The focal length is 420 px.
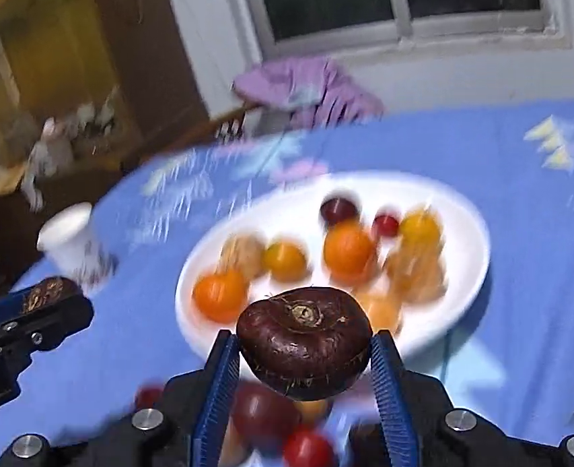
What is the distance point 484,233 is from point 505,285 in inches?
1.75

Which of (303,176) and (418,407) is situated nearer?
(418,407)

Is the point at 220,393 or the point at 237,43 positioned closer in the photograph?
the point at 220,393

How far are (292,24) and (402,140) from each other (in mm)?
1165

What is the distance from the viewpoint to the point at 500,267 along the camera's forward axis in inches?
12.11

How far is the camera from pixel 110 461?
64 millimetres

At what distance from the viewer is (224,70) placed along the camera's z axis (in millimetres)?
1506

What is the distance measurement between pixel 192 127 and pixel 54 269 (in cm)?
108.7

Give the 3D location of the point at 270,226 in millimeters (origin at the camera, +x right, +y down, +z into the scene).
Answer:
(-17, -7, 429)

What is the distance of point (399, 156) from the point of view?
20.37 inches

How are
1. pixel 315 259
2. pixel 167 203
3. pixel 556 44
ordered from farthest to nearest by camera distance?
pixel 556 44, pixel 167 203, pixel 315 259

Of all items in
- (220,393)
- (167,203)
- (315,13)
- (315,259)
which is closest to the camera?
(220,393)

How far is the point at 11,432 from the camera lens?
0.923 feet

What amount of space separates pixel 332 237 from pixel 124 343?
0.21 meters

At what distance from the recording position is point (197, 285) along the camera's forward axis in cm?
32.5

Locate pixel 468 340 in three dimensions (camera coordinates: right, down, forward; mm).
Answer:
(124, 74, 260)

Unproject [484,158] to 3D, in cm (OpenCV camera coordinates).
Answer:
(23.9, -9.3, 46.0)

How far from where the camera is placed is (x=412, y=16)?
4.252 ft

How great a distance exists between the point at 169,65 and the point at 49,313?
1425 mm

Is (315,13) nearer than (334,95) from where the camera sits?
No

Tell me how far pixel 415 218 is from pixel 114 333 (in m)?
0.30

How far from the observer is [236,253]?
1.186 feet

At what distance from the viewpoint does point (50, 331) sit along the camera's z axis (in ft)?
0.54
